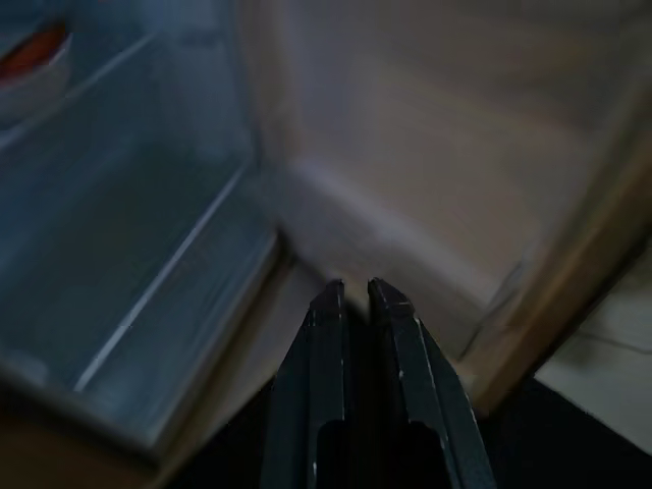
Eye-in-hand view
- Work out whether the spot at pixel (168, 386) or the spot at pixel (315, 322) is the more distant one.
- the spot at pixel (168, 386)
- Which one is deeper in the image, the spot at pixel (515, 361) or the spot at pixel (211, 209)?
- the spot at pixel (211, 209)
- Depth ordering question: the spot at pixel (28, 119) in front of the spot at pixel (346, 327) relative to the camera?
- nope
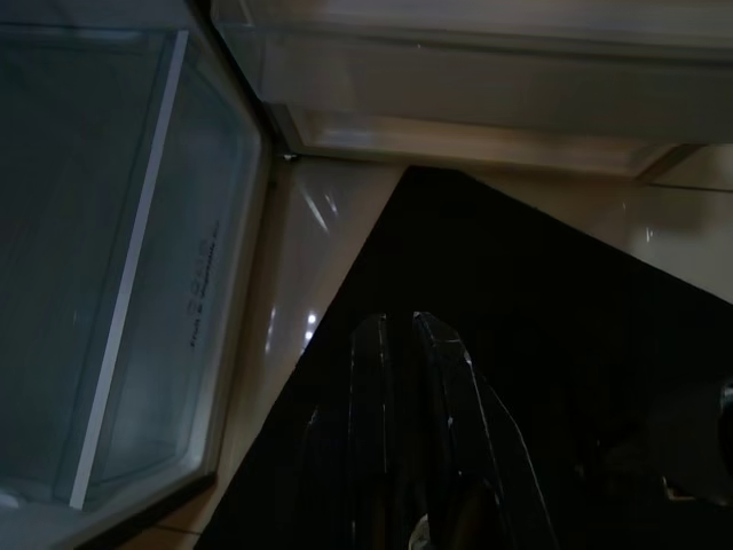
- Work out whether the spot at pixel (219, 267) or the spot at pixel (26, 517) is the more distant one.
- the spot at pixel (219, 267)
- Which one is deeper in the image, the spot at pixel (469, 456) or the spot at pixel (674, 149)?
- the spot at pixel (674, 149)
